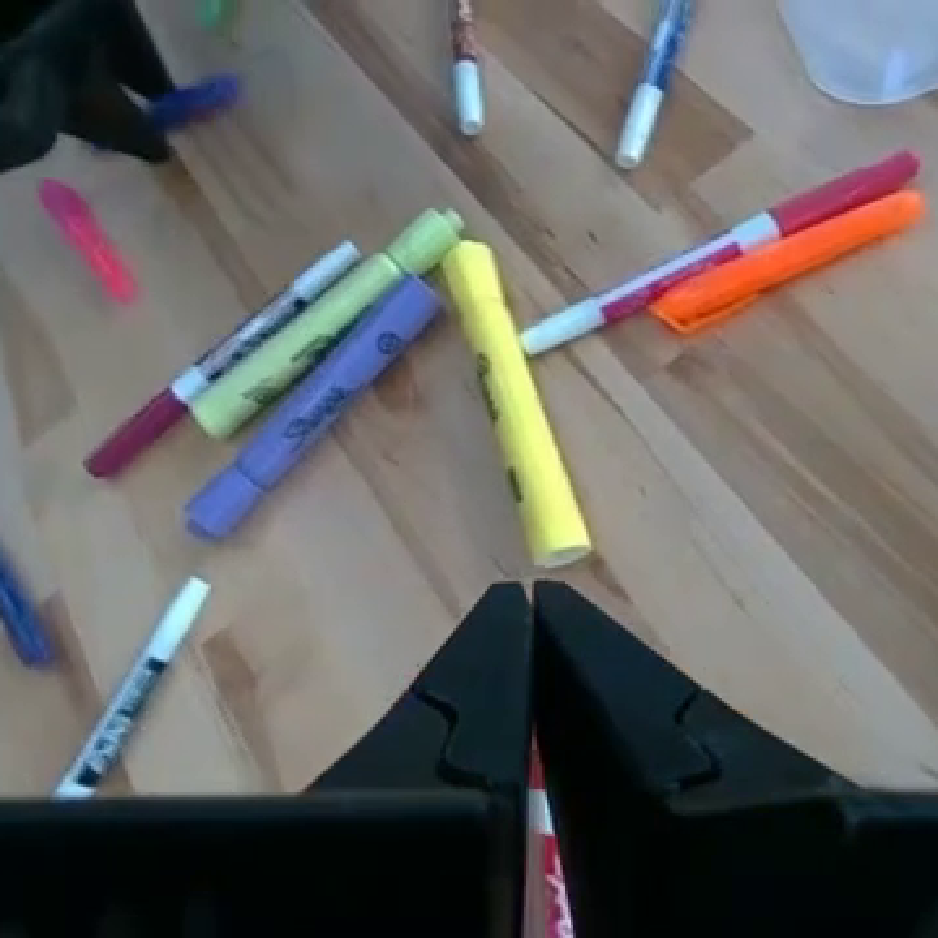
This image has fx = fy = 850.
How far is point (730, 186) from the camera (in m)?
0.289
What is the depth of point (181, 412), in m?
0.334
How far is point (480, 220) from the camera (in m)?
0.320
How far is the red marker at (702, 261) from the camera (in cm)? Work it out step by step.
Physical span ≈ 13.5 cm
Edges: (525, 345), (918, 159)
Span in the image = √((918 - 525)² + (345 - 159)²) = 435 px
Distance = focal length × physical span / span in the image = 850 × 13.5 / 435 = 26.4 cm
